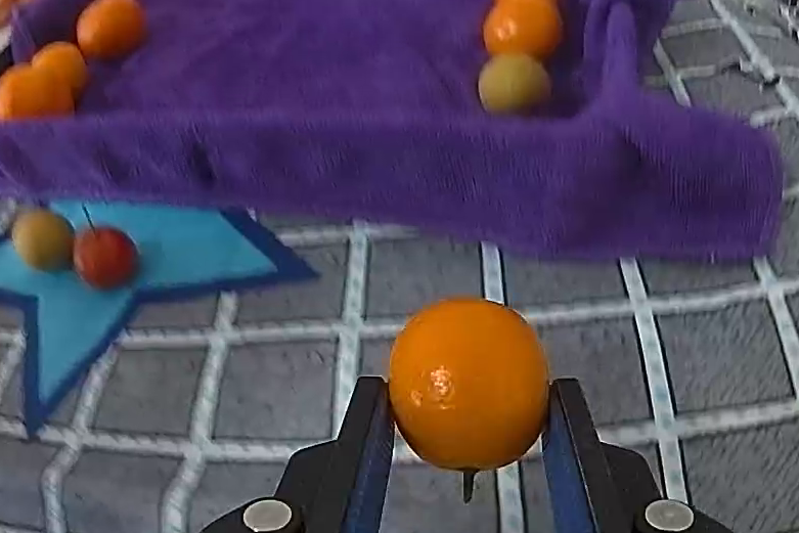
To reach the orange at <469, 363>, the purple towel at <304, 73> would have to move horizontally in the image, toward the right.
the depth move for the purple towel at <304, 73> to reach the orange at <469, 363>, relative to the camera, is closer
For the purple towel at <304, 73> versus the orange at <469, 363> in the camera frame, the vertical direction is up.
